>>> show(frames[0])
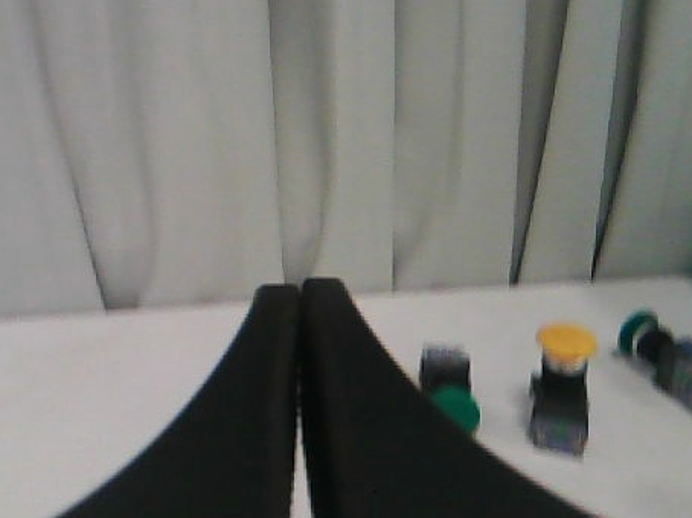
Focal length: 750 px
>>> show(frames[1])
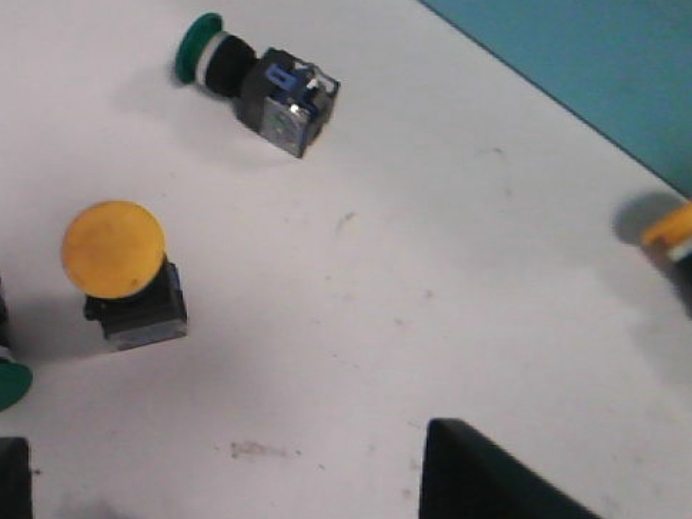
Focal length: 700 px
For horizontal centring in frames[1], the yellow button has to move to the right.
